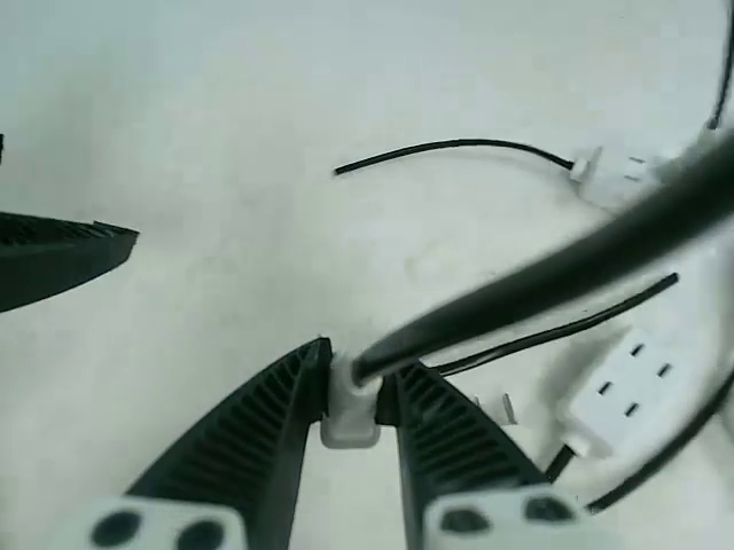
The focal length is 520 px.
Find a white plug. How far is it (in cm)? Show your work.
Location: (346, 422)
Edges: (328, 400), (377, 404)
Span in the image = √((377 − 328)² + (404 − 400)²) = 49 px
Actual span ≈ 1.2 cm
Depth = focal length × actual span / span in the image = 520 × 1.2 / 49 = 12.7 cm
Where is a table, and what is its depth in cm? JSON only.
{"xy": [229, 91], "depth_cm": 32.4}
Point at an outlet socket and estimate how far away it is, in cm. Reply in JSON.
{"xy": [625, 395], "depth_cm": 22.6}
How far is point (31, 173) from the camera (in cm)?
30.9
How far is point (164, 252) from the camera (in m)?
0.28
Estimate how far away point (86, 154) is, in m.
0.31
